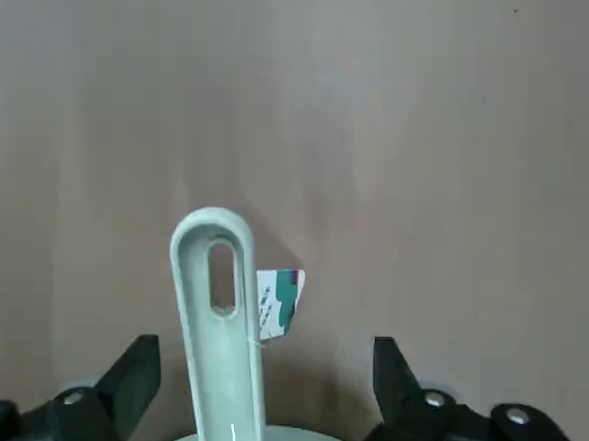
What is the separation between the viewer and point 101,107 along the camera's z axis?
9.08 inches

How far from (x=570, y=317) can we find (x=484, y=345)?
0.185ft

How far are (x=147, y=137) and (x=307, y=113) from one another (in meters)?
0.099

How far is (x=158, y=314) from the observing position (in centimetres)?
23.5

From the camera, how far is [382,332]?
238 millimetres

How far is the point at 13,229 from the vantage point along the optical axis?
23.2cm

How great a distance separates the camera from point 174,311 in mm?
236

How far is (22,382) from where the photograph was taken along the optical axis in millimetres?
235

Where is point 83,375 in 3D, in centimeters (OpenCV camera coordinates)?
(-13.1, 9.6, 23.5)

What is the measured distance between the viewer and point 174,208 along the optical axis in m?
0.233

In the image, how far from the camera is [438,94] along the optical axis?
0.234m

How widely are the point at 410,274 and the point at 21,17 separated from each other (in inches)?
11.13

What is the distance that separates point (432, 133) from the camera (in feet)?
0.771

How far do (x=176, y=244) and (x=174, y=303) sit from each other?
84 millimetres

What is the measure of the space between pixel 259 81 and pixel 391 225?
119 mm

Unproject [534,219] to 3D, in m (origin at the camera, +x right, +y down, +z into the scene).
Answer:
(0.148, -0.001, 0.238)

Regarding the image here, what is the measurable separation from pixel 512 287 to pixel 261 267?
6.13 inches

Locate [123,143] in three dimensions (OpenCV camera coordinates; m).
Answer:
(-0.104, -0.047, 0.232)
